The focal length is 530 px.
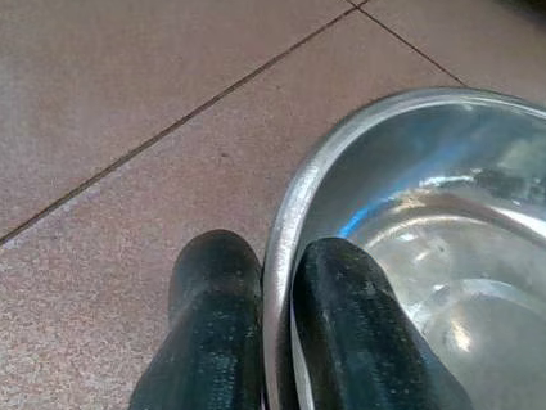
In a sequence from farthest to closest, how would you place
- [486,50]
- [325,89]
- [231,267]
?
1. [486,50]
2. [325,89]
3. [231,267]

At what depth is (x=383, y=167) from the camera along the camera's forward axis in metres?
0.152

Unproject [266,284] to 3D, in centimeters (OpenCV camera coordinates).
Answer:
(-0.1, 1.4, 9.1)

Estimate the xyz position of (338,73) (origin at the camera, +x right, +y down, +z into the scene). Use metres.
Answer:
(0.026, -0.051, 0.209)

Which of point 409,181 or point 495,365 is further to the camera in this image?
point 409,181

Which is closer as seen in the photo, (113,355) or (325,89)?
(113,355)

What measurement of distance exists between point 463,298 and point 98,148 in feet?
0.375

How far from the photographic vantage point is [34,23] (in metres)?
0.168

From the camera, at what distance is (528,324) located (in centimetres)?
15.5

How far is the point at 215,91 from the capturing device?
0.178 metres

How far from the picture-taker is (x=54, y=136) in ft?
0.472

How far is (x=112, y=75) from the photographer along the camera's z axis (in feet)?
0.545

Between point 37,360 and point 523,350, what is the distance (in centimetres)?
12.9

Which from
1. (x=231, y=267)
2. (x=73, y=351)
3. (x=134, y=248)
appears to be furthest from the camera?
(x=134, y=248)

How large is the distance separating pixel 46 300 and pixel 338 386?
3.17 inches

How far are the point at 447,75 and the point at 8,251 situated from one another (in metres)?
0.197

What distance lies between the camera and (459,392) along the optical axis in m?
0.061

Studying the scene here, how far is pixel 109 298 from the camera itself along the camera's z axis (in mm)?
121

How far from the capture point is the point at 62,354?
110 mm

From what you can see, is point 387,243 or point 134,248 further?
point 387,243

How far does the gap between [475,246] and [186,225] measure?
9.1 cm

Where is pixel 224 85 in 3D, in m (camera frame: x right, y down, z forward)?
(-0.017, -0.041, 0.182)

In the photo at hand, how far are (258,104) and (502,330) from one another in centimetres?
10.6
